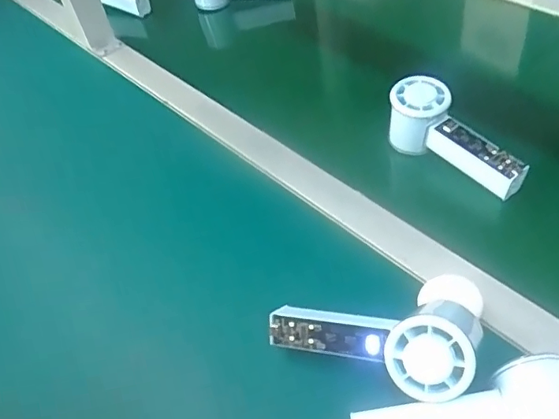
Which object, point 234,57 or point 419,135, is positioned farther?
point 234,57

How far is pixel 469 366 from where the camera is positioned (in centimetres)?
32.5

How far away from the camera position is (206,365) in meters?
0.990

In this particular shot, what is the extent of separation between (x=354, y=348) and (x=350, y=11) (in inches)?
33.88

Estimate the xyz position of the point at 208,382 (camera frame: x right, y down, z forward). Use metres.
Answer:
(-0.133, 0.331, 0.995)

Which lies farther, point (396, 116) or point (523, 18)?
point (523, 18)

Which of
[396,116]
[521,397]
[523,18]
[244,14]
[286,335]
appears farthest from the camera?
[244,14]

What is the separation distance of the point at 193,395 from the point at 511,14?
2.785ft

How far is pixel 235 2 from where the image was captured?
862 mm

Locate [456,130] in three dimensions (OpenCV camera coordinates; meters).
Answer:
(0.170, -0.074, 0.514)

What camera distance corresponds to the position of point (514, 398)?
32.2 cm

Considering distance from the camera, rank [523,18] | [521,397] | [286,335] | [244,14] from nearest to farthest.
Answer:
1. [521,397]
2. [286,335]
3. [523,18]
4. [244,14]

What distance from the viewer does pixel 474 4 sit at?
87.6cm

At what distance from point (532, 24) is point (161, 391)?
0.903 m

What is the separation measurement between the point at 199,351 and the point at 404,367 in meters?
0.711

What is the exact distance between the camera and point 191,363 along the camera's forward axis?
1.009 metres

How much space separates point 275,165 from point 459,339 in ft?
1.138

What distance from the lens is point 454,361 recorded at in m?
0.327

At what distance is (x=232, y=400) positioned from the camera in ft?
3.244

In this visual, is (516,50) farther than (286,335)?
Yes

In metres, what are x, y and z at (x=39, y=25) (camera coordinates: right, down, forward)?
(-0.393, -0.297, 0.945)

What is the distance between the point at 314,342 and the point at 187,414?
0.739 m

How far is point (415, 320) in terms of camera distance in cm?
33.6
